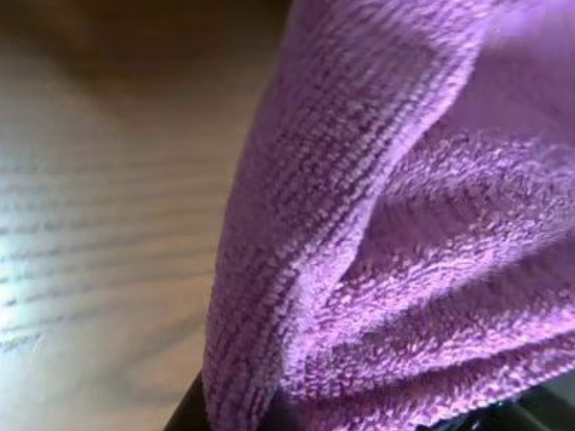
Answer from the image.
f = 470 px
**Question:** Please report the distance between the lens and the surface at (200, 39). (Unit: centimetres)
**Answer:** About 12.2 cm

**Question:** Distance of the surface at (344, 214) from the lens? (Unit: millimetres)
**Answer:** About 88 mm

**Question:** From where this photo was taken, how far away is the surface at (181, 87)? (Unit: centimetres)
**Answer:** About 12.6 cm

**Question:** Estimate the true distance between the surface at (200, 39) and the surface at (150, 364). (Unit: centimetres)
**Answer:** About 12.3 cm

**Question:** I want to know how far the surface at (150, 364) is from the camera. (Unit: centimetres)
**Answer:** About 17.6 cm

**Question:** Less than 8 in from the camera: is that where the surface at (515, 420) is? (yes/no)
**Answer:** No

